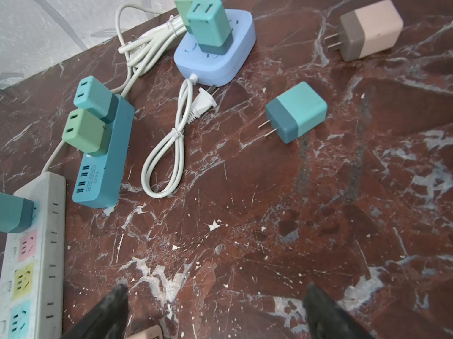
A mislabeled point sits on the plug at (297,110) although it was supposed to mark the white power strip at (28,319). Is the mistake an offset to the right or left?
Right
If the photo were cut vertically halfway between the plug and the white power strip, would the white power strip be on the left or right piece?
Left
